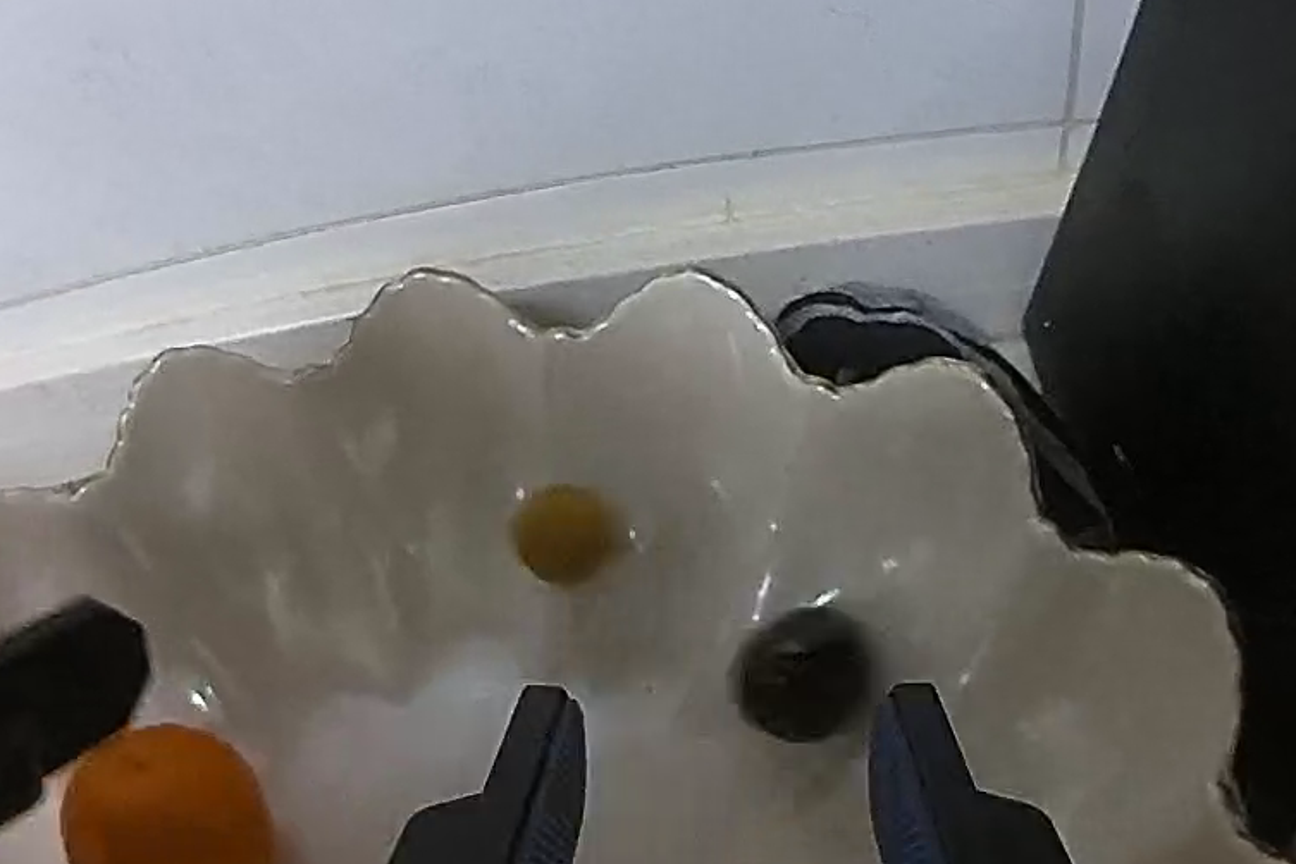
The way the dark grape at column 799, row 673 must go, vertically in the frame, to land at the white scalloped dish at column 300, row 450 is up.
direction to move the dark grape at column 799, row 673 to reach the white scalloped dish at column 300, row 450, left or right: left
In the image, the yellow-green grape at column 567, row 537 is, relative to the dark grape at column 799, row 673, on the left.
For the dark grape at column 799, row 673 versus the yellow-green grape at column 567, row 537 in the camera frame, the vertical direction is down.
